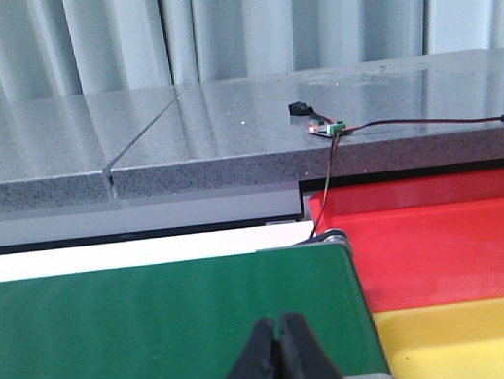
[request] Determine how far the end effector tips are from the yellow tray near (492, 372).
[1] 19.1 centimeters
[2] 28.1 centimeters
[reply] 2
